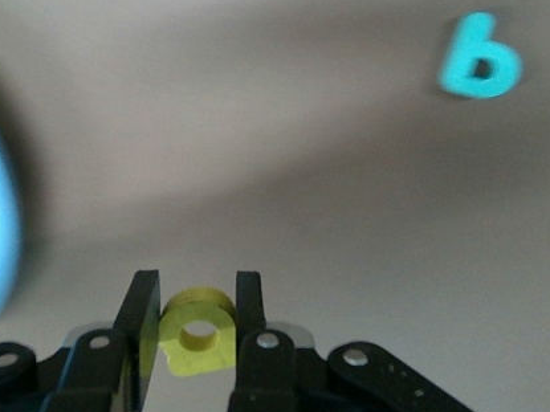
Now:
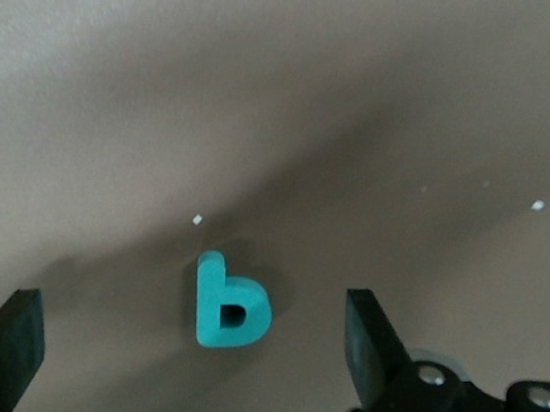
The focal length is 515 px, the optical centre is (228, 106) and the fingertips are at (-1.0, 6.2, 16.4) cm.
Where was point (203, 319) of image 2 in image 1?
[458, 64]
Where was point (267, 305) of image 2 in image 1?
[515, 63]
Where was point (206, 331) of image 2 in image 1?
[456, 76]
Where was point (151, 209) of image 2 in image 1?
out of view
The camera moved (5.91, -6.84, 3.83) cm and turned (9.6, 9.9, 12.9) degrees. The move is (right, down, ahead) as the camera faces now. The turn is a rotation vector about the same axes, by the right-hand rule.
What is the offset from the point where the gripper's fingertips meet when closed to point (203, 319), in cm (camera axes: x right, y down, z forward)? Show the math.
In image 1: (458, 64)
Lens distortion: small
Corrected for the turn = (458, 64) rotated by (-9.6, -9.9, -12.9) degrees = (353, 112)
Parallax in y = 112 - 319 = -207 px
Pixels from centre = 112 - 106 = 6 px
Depth = (focal length * move down - pixels from centre * move ahead) / parallax = (515 * (-6.84) - 6 * 3.83) / (-207) = (-3522.6 - 22.98) / (-207) = -3545.58 / (-207) = 17.1 cm
Right of the camera = (x - centre x) * depth / focal length = (203 - 228) * 17.1 / 515 = -0.8 cm
Down from the camera = (y - centre y) * depth / focal length = (319 - 106) * 17.1 / 515 = 7.1 cm
From the fingertips = (right, down, depth) - fingertips = (-0.8, 7.1, 17.1) - (-1.0, 6.2, 16.4) = (0.2, 0.9, 0.7) cm
If I closed now, would that point be between the fingertips? maybe
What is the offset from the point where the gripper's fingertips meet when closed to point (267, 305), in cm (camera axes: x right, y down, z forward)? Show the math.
In image 1: (515, 63)
Lens distortion: small
Corrected for the turn = (515, 63) rotated by (-9.6, -9.9, -12.9) degrees = (400, 100)
Parallax in y = 100 - 305 = -205 px
Pixels from centre = 100 - 106 = -6 px
Depth = (focal length * move down - pixels from centre * move ahead) / parallax = (515 * (-6.84) - (-6) * 3.83) / (-205) = (-3522.6 - (-22.98)) / (-205) = -3499.62 / (-205) = 17.1 cm
Right of the camera = (x - centre x) * depth / focal length = (267 - 228) * 17.1 / 515 = 1.3 cm
Down from the camera = (y - centre y) * depth / focal length = (305 - 106) * 17.1 / 515 = 6.6 cm
From the fingertips = (right, down, depth) - fingertips = (1.3, 6.6, 17.1) - (-1.0, 6.2, 16.4) = (2.3, 0.4, 0.7) cm
If I closed now, would that point be between the fingertips? maybe
